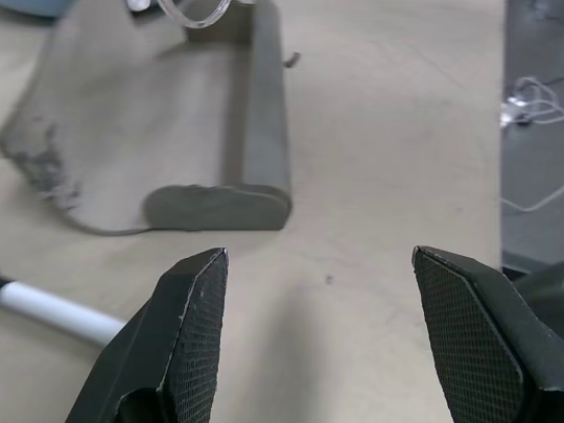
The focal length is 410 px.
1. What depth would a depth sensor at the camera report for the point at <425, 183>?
7.5 inches
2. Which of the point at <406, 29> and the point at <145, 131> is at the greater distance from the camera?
the point at <406, 29>
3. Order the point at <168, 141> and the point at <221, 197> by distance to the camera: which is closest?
the point at <221, 197>
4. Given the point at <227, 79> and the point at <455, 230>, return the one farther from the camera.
the point at <227, 79>
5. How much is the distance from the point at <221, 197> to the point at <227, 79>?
4.4 inches
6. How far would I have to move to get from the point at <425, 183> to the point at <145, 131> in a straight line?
5.5 inches
